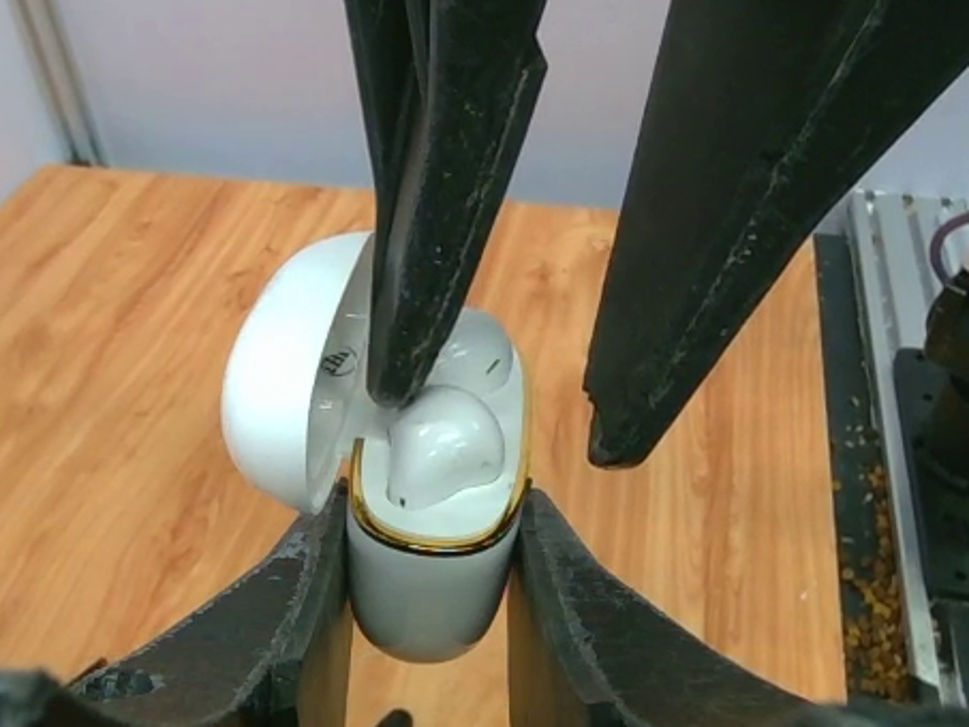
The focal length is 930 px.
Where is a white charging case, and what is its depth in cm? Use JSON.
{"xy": [431, 516], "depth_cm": 11.2}
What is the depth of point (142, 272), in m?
0.746
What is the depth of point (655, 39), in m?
0.730
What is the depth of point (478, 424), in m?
0.116
